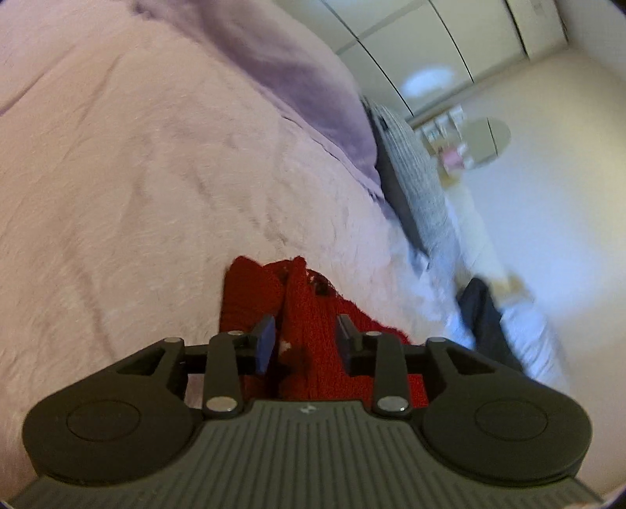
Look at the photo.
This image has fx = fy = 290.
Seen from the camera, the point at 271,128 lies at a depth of 371 millimetres.
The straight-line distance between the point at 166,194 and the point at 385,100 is 2101 millimetres.
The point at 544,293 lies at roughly 1136 millimetres from the camera.
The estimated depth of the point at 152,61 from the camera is 223 millimetres.
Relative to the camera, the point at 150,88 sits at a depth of 214 millimetres.
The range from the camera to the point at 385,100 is 1881 millimetres.
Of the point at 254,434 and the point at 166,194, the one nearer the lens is the point at 254,434.
